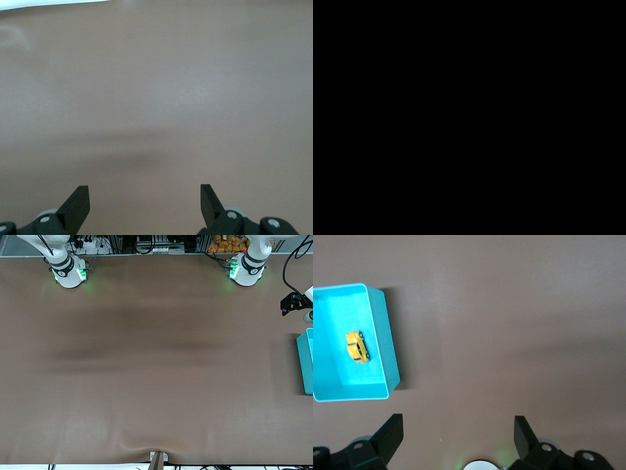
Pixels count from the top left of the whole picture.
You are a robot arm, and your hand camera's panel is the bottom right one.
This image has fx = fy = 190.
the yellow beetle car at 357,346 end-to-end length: 10.0 centimetres
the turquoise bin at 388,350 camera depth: 56.0 centimetres
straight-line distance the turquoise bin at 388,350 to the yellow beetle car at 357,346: 11.5 centimetres
